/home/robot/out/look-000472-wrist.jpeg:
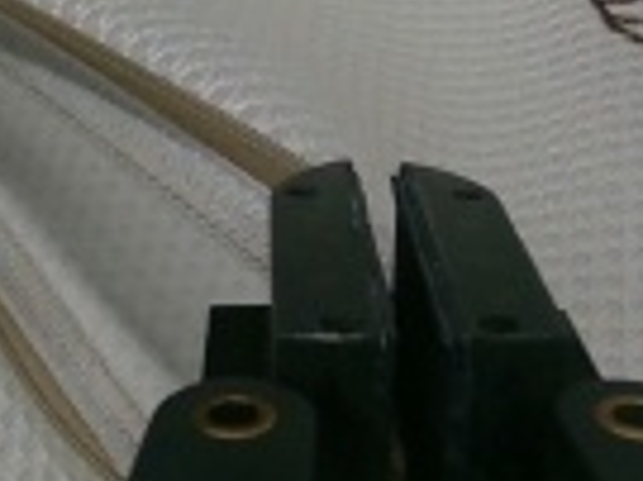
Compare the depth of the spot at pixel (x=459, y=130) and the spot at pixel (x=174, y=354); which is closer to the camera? The spot at pixel (x=174, y=354)
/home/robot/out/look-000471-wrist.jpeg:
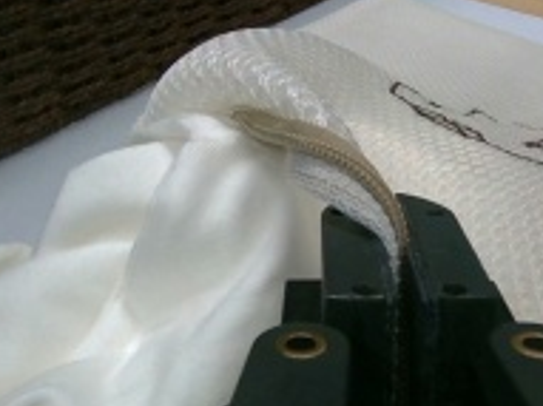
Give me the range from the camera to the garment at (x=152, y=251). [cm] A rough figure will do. 14 centimetres
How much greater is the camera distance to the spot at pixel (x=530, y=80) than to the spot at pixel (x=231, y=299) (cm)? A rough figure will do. 20 centimetres
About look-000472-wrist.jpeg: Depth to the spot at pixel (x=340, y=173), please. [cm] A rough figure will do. 11 centimetres
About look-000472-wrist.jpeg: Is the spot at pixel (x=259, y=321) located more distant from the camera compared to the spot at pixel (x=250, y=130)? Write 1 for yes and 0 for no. 0
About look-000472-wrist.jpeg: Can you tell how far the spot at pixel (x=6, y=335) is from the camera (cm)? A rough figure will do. 15 centimetres
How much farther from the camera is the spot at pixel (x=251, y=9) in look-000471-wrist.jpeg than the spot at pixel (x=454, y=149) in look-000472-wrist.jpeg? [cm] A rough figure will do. 22 centimetres
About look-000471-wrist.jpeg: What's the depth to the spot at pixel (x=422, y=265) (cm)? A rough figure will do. 8 centimetres
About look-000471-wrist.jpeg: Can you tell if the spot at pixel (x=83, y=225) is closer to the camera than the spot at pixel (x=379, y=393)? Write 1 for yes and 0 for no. 0
